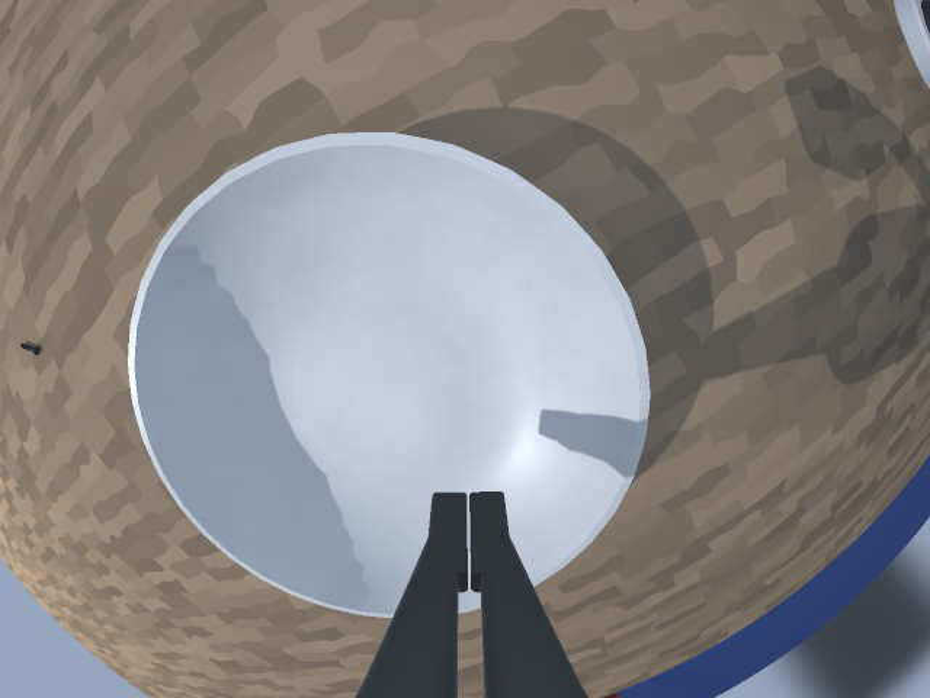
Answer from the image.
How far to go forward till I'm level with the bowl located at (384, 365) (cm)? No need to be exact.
~4 cm
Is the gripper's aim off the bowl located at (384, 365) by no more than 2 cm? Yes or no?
no
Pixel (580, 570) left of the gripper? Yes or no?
no
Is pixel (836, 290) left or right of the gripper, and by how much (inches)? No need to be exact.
7 in right
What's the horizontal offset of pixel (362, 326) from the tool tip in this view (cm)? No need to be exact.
3 cm left
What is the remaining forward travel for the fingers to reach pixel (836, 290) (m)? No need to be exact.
~0.05 m
